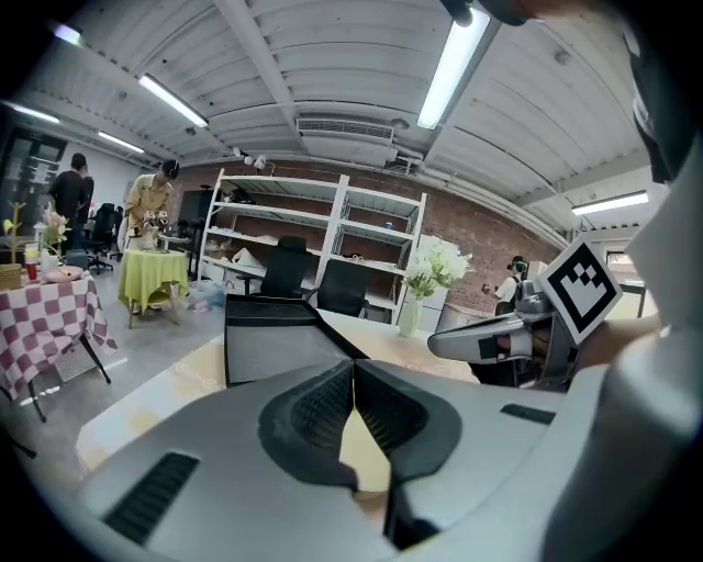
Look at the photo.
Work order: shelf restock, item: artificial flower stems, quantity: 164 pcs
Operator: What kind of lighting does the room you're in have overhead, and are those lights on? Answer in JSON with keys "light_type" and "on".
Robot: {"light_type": "long tube-style ceiling lights", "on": true}
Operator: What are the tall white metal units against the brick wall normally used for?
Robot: Storing things on shelves
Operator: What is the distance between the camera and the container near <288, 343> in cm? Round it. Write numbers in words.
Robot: Thirty-one centimetres.
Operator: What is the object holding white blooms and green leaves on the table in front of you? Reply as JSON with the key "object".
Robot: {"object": "vase of flowers"}
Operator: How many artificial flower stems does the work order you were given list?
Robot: 164 pcs
